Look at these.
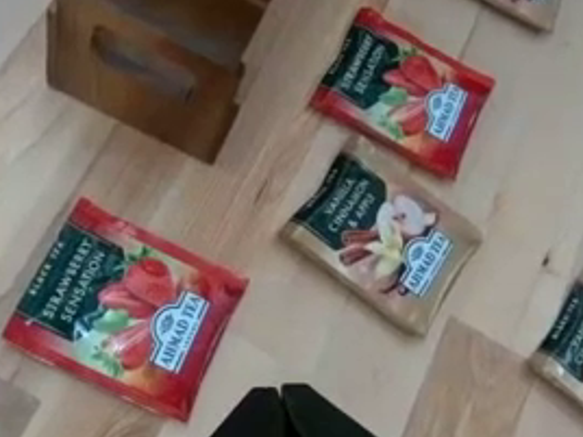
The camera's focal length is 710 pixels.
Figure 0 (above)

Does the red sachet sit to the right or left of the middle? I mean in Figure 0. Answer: left
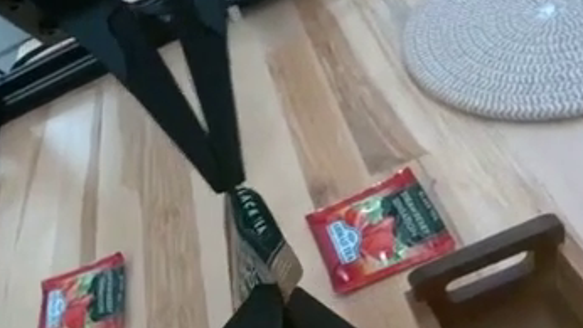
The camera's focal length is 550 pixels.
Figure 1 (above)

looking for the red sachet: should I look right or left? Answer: right
